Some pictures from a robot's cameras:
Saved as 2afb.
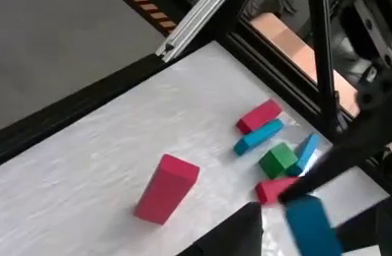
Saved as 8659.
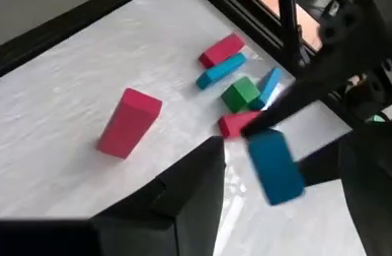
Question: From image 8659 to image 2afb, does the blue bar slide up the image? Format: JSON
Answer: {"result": "no"}

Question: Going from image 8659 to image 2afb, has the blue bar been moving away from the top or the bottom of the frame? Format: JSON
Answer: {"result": "the top"}

